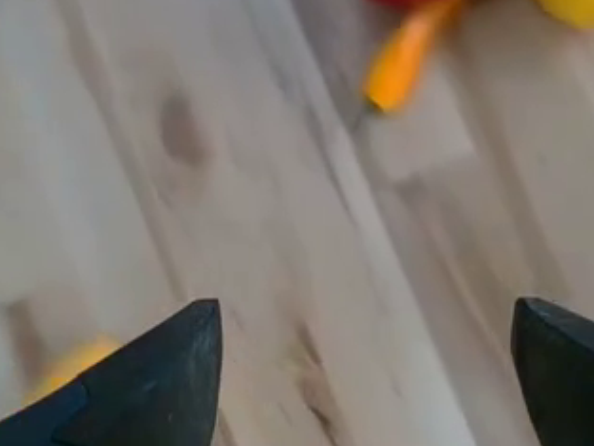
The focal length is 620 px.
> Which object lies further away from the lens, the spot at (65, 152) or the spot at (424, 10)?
The spot at (65, 152).
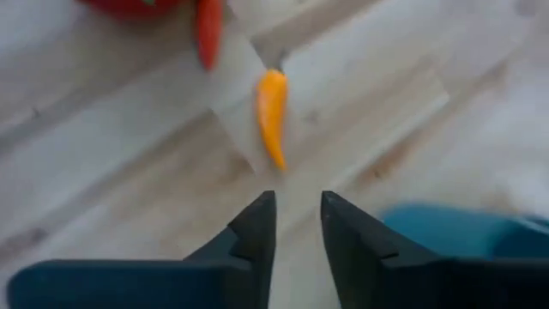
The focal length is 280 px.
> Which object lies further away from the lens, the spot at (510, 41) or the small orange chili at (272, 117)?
The spot at (510, 41).
